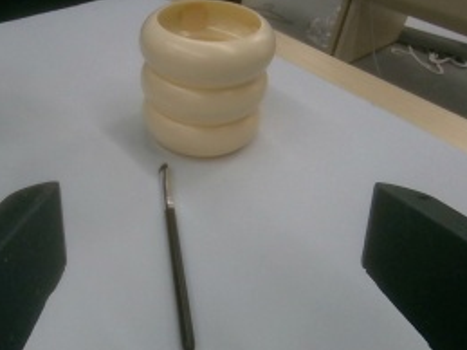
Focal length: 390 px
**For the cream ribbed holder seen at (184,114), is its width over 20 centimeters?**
no

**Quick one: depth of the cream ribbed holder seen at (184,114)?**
297 millimeters

